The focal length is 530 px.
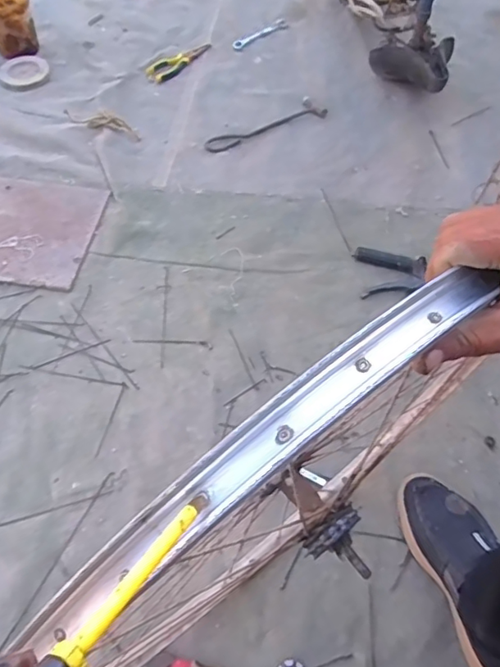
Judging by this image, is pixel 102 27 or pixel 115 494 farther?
pixel 102 27

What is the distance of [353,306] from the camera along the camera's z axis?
96.8 cm

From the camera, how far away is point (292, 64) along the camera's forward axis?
136.3 centimetres

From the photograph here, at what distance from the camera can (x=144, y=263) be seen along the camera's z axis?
40.41 inches

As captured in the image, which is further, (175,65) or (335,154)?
(175,65)

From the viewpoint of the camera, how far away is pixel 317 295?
98.0 cm

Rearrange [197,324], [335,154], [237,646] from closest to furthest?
1. [237,646]
2. [197,324]
3. [335,154]

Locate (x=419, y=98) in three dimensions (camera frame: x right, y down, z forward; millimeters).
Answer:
(403, -559, 1264)

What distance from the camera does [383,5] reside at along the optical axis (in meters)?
1.312

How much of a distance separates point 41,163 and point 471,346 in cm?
110.5

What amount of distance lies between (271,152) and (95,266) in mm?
484

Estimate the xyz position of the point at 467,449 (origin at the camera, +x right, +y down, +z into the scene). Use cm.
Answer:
(34.2, 18.2, 83.4)

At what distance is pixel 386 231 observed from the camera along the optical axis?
105.9cm

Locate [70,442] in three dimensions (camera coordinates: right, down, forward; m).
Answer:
(-0.284, 0.173, 0.837)

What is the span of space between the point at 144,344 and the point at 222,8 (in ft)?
3.540

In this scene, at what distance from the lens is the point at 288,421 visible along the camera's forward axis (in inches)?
9.54

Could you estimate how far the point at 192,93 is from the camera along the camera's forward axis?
4.257 ft

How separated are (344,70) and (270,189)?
448 mm

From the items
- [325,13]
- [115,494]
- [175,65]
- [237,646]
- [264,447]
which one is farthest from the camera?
[325,13]

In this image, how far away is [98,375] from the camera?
89.8cm

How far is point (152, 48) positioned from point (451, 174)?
32.62 inches

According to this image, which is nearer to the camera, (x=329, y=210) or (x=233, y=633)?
(x=233, y=633)

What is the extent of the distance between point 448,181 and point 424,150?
0.344 feet
